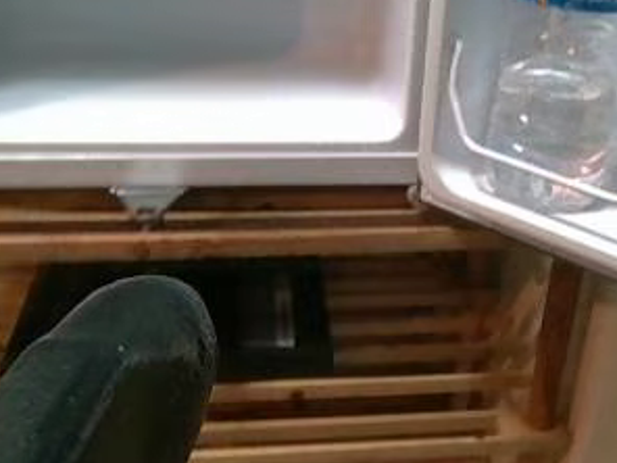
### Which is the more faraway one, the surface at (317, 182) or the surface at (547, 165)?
The surface at (317, 182) sits farther back.

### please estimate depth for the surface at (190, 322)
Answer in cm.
9.4cm or so.

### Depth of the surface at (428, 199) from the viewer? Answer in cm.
Estimated at 44.2cm.

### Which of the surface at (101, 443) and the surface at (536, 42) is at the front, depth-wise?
I'd say the surface at (101, 443).

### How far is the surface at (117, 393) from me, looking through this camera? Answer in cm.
Around 7.3cm.

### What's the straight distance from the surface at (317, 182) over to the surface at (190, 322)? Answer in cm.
Roughly 44.9cm in a straight line.

